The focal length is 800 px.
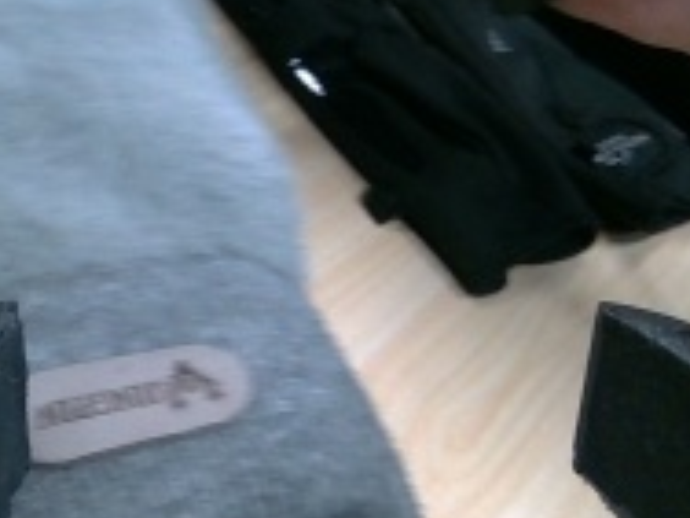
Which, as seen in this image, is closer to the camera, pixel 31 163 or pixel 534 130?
pixel 31 163

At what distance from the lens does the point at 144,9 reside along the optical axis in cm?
18.8

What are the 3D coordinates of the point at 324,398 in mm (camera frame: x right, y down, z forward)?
(-4, 25, 145)

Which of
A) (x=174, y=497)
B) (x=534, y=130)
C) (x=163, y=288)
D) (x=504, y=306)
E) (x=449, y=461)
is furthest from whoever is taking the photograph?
(x=534, y=130)

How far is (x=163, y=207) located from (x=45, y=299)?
0.03m

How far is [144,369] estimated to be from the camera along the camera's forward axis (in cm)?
13.9

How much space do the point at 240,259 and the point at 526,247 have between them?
0.16m

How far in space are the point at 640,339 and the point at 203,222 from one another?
94 millimetres

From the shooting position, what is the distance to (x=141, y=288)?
151 millimetres

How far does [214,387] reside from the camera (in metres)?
0.14

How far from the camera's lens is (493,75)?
0.38 metres

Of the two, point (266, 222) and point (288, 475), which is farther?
point (266, 222)

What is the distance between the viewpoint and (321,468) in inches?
5.32

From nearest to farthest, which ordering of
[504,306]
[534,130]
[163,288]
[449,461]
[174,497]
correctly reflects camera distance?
1. [174,497]
2. [163,288]
3. [449,461]
4. [504,306]
5. [534,130]

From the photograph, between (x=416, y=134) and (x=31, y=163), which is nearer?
(x=31, y=163)

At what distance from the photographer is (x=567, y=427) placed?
0.27 m

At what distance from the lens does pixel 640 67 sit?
48.2 centimetres

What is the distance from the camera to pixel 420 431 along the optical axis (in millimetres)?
231

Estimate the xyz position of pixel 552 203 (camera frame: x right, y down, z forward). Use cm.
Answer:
(7.7, -2.0, 31.5)

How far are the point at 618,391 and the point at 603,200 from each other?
10.79 inches

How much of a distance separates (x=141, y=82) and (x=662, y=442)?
0.13m

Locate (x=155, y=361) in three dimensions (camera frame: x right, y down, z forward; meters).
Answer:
(-0.034, 0.019, 0.140)
